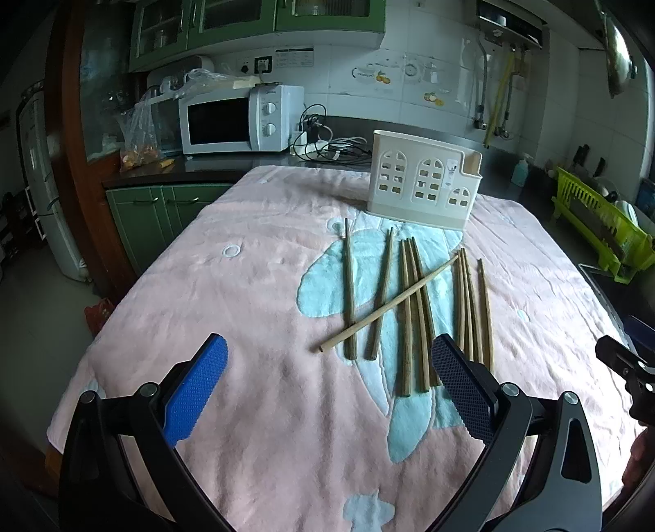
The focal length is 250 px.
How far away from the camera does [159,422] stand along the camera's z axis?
0.167ft

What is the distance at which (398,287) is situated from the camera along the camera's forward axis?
11.49 inches

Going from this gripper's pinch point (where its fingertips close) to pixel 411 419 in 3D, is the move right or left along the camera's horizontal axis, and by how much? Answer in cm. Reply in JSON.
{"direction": "right", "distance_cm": 6.6}

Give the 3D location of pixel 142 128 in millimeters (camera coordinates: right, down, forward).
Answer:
(-808, -584, 740)

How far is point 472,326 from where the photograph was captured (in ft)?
0.799

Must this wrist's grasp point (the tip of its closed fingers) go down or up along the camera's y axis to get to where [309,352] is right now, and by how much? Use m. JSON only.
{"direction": "down", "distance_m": 0.044}

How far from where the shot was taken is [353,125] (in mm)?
1013

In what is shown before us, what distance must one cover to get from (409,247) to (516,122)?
1153mm

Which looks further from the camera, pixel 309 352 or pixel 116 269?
pixel 116 269

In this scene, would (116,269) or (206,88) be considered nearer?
(206,88)

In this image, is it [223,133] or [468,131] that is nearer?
[223,133]

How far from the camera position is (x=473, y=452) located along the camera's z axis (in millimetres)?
137

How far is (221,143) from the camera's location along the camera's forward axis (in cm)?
79.3

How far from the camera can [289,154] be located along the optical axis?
815 millimetres

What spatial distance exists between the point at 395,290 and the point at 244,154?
30.72 inches

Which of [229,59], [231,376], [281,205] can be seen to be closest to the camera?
[231,376]

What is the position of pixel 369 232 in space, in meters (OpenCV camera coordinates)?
(0.060, -0.050, 0.385)

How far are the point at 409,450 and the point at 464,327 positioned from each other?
0.149 metres

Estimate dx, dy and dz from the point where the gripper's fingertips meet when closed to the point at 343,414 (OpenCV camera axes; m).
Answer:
(0.011, 0.082, 0.041)

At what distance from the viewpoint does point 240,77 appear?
74.7cm

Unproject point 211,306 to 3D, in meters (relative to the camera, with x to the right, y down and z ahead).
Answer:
(-0.128, 0.045, 0.247)

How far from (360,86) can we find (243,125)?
0.555 metres

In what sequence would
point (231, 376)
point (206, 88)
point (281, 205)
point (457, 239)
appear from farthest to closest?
point (206, 88) > point (281, 205) > point (457, 239) > point (231, 376)

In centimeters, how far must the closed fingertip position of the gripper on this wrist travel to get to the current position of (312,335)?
10.7

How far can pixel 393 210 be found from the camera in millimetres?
419

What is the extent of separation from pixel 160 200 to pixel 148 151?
28.8 cm

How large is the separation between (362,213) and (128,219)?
1.003 m
